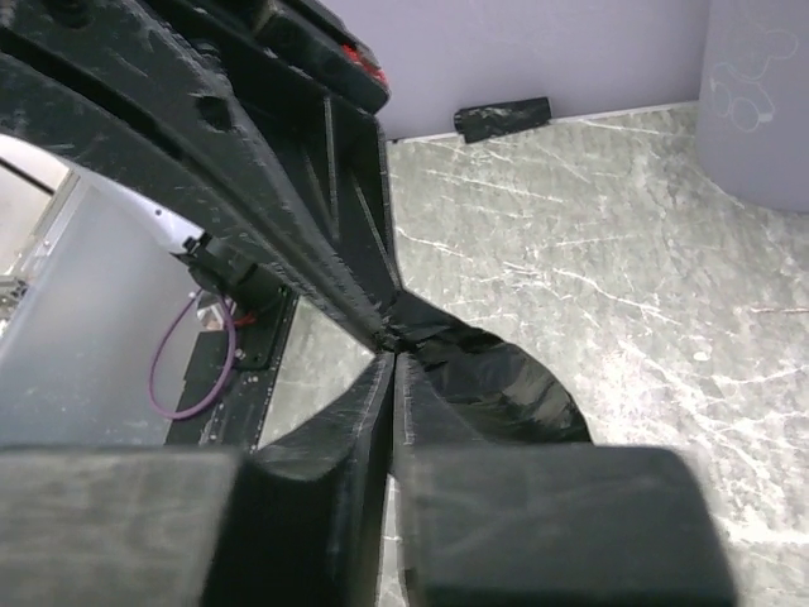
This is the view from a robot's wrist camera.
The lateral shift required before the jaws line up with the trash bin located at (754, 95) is 11.3in right.
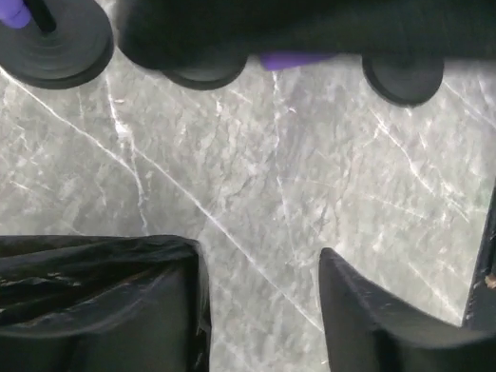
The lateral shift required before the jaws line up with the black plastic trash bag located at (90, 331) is 1.0in left.
